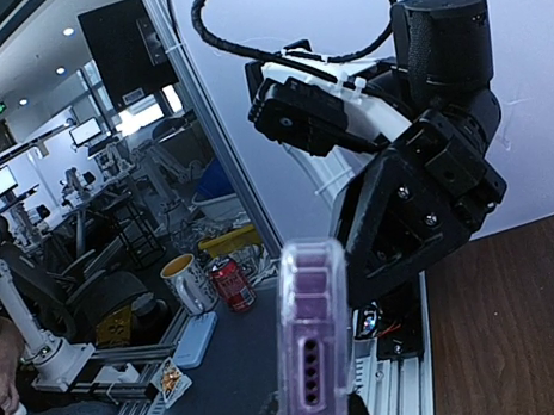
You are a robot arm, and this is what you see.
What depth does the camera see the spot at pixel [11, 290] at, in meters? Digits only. 0.791
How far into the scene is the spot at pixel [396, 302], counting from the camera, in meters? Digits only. 0.590
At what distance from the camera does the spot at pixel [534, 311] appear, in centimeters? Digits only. 47.3
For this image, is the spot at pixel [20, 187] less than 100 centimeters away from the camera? no
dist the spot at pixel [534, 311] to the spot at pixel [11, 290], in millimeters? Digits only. 1024
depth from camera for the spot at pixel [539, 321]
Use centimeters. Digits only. 45.5
